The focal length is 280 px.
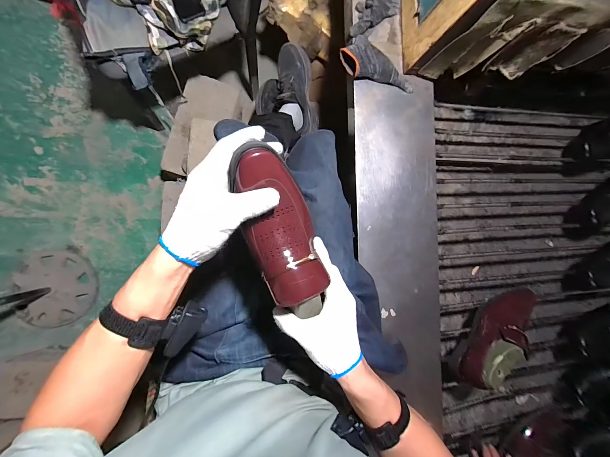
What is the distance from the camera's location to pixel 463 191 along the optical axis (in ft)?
2.934

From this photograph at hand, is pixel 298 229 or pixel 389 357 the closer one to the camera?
pixel 298 229

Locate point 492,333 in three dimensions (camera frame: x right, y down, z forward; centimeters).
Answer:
(45.6, 25.5, 67.1)

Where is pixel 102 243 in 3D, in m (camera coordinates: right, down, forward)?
(-0.856, 0.063, 1.167)

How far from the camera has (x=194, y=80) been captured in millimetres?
1057

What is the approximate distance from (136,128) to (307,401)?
1270mm

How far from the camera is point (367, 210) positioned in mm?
646

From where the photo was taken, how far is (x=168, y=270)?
30.8 centimetres

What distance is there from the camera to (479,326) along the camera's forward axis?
717 mm

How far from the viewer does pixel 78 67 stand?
114.4cm

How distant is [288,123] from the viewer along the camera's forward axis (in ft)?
2.553

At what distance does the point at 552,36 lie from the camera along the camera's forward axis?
51.5cm

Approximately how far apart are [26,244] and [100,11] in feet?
2.790

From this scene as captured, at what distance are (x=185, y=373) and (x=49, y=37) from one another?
146.2cm

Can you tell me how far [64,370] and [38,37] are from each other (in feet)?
4.735

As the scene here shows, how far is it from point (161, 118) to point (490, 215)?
1.311 metres

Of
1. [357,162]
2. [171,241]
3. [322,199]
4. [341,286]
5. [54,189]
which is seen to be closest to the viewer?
[171,241]

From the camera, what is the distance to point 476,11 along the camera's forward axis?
1.519 ft

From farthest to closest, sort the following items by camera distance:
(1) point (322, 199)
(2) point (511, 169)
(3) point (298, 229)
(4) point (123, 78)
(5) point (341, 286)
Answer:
(2) point (511, 169)
(4) point (123, 78)
(1) point (322, 199)
(5) point (341, 286)
(3) point (298, 229)

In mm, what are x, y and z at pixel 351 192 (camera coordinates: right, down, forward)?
(110, -85, 653)

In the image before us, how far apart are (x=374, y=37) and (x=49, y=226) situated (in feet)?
4.275

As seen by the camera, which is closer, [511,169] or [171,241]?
[171,241]

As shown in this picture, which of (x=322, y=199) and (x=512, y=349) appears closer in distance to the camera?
(x=322, y=199)
